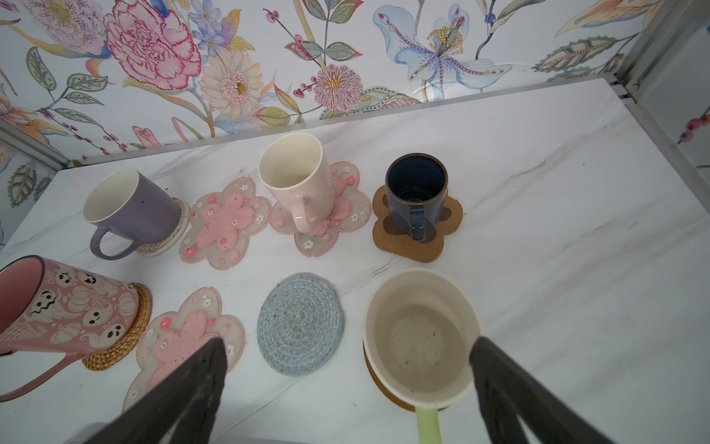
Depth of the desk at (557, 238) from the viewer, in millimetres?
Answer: around 285 millimeters
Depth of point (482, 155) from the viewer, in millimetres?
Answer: around 359 millimeters
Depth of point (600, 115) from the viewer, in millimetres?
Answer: around 347 millimeters
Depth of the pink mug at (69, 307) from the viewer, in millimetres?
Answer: around 276 millimeters
